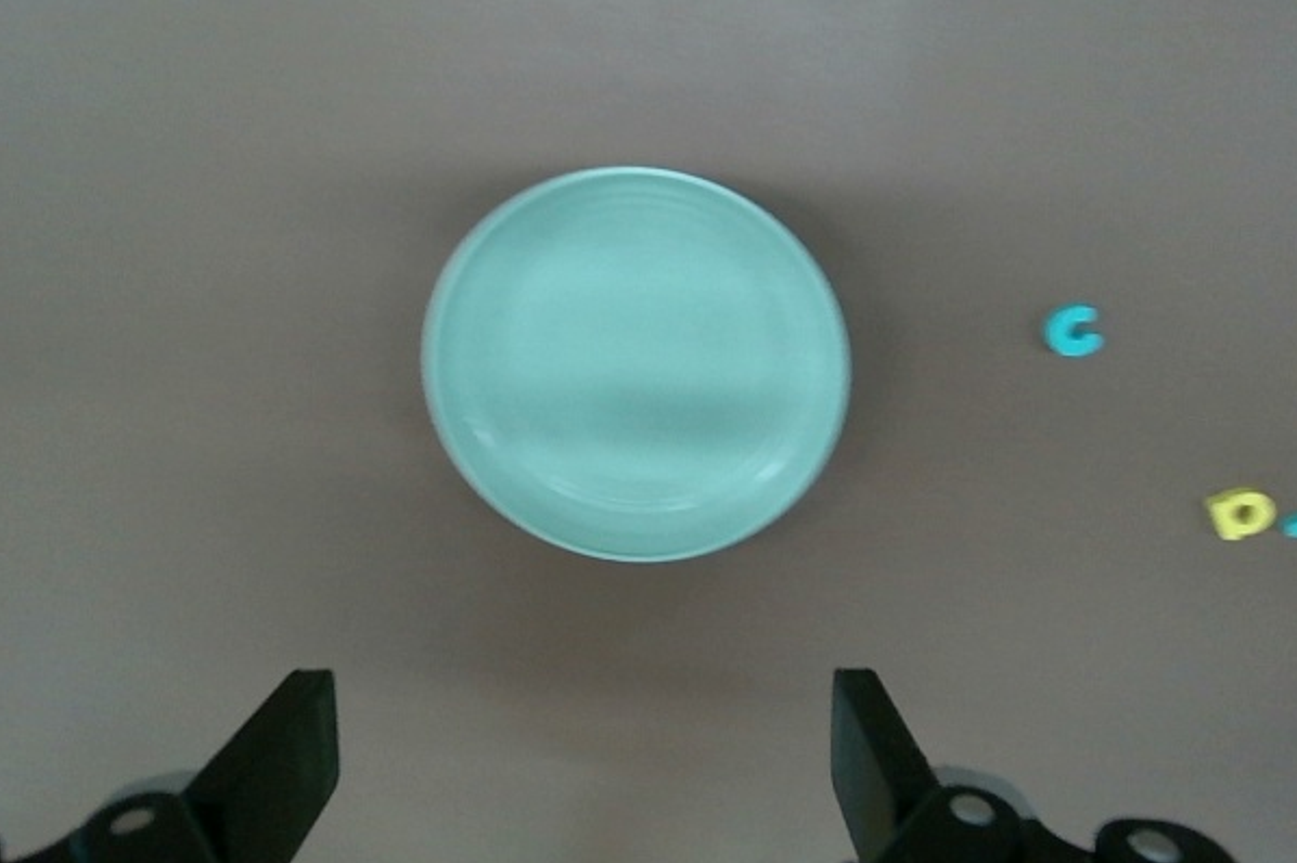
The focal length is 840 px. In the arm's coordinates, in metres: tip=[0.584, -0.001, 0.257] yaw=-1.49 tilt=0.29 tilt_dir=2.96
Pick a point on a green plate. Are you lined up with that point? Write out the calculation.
Green plate: pixel (636, 350)
Where the gripper would land: (659, 303)
Offset right in the image ≈ -0.012 m
Offset up in the image ≈ -0.024 m
Image right, in the arm's axes = (cos(yaw), sin(yaw)) = (cos(-1.49), sin(-1.49)) = (0.081, -0.997)
Image up, in the arm's axes = (-sin(yaw), cos(yaw)) = (0.997, 0.081)
Move = offset right * image right + offset up * image up = -0.012 * (0.081, -0.997) + (-0.024) * (0.997, 0.081) = (-0.025, 0.010) m
New position = tip + move = (0.584, -0.001) + (-0.025, 0.010) = (0.559, 0.009) m
Distance to move = sqrt((-0.025)^2 + 0.010^2) = 0.027 m
Lined up (within 0.02 m)? 0.027 >= 0.02, so no
